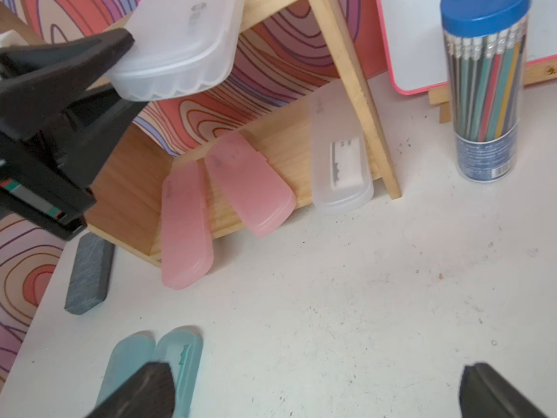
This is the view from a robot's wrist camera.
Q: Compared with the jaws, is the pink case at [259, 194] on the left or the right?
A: left
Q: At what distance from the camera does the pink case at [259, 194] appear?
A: about 439 millimeters
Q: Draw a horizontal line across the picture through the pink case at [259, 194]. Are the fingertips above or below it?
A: below
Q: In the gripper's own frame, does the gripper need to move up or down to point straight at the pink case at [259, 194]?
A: down
